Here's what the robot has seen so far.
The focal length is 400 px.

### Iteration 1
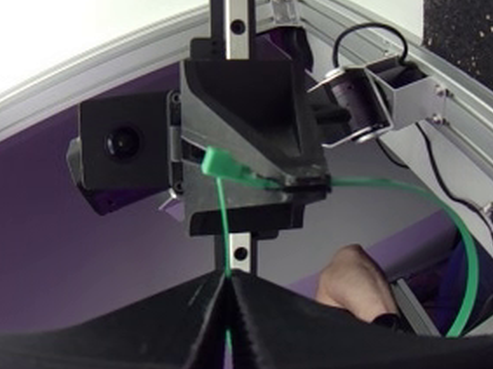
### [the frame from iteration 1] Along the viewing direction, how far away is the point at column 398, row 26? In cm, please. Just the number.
47.2

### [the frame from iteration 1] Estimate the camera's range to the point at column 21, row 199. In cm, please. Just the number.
221.8


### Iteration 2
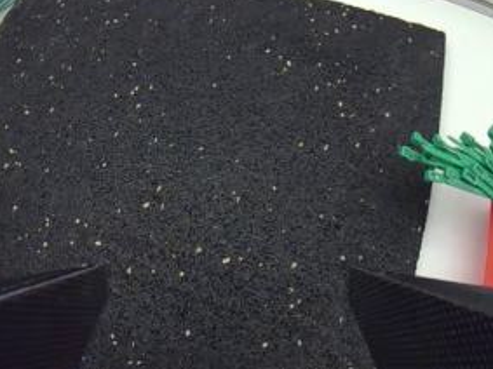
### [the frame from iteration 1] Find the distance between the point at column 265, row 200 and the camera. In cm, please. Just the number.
9.4


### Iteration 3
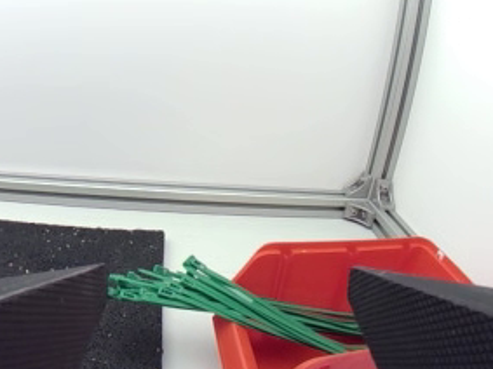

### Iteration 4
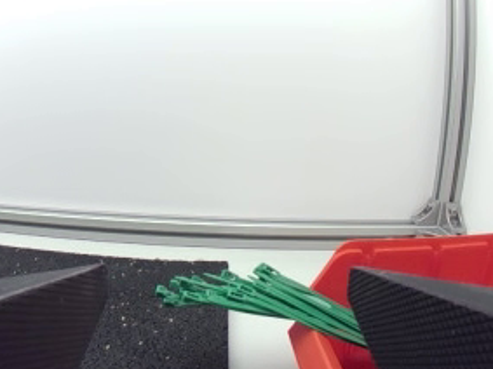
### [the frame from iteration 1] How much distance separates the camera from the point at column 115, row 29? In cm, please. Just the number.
65.9

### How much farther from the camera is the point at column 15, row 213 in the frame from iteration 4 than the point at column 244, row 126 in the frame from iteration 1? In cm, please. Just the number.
47.9

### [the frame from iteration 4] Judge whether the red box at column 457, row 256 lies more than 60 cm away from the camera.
no

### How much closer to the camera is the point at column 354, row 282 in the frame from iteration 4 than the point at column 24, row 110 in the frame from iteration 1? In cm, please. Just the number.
54.5

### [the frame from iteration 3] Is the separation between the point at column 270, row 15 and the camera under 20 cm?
no

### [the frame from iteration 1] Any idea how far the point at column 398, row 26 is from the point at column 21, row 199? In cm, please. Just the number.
240.2

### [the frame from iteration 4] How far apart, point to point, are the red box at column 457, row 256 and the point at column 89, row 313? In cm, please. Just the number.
33.8

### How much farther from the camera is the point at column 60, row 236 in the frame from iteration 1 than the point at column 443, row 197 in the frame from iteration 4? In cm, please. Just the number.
131.5

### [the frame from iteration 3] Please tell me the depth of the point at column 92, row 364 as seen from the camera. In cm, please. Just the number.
33.0

